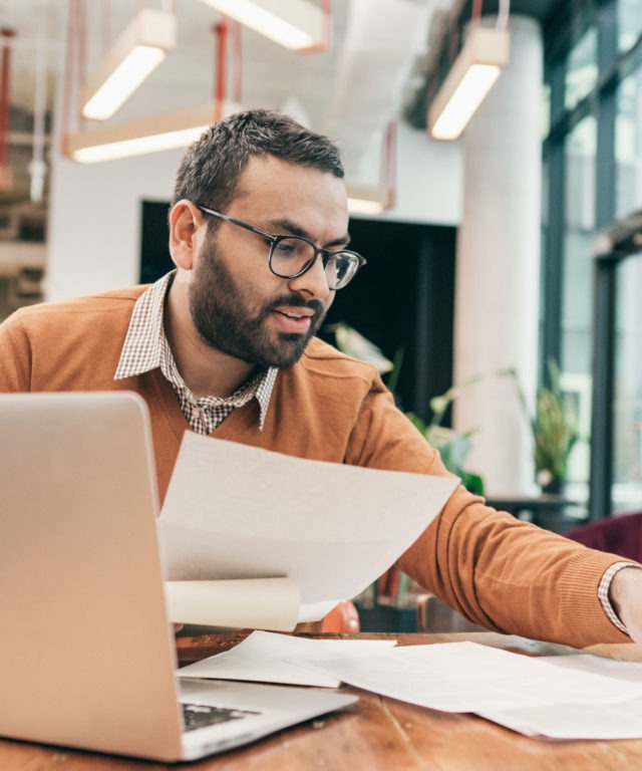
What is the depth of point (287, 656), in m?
0.91
